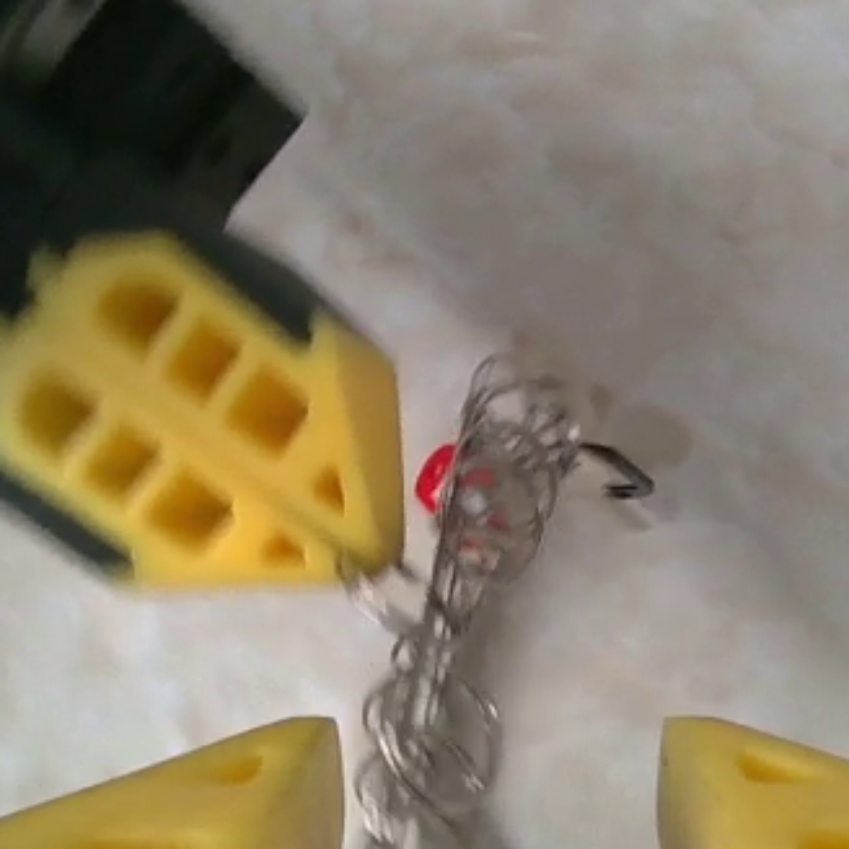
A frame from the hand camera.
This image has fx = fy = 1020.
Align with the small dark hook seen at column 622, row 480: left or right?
right
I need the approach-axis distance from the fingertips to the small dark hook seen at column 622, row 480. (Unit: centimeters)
19.1 cm
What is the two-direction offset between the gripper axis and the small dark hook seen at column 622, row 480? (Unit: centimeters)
3.7 cm right / 8.5 cm down
